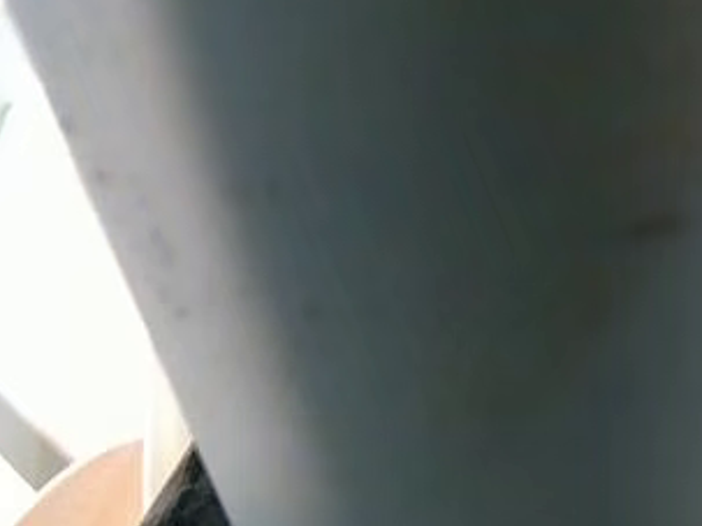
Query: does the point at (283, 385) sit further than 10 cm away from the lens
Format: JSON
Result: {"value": false}
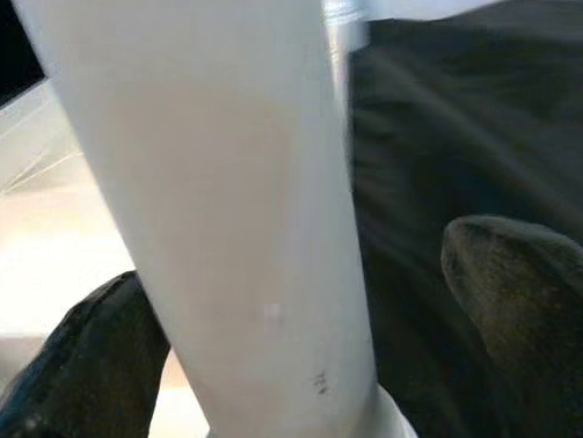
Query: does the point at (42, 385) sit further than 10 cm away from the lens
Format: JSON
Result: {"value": false}
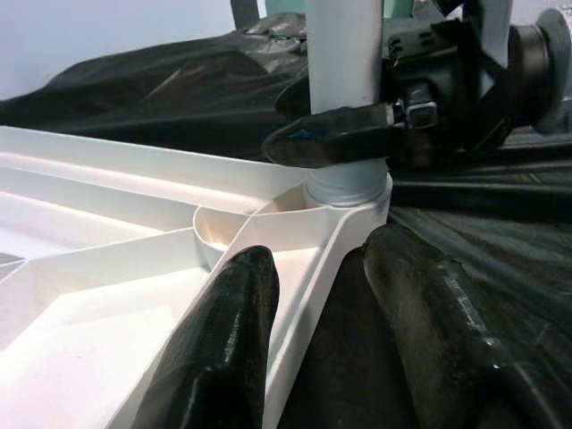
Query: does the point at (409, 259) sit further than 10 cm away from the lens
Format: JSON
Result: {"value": false}
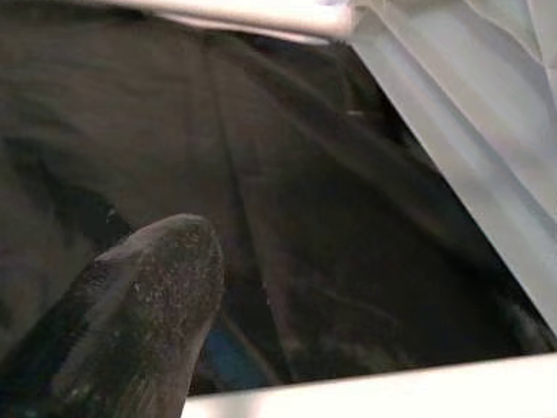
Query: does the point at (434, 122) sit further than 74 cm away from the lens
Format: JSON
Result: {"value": false}
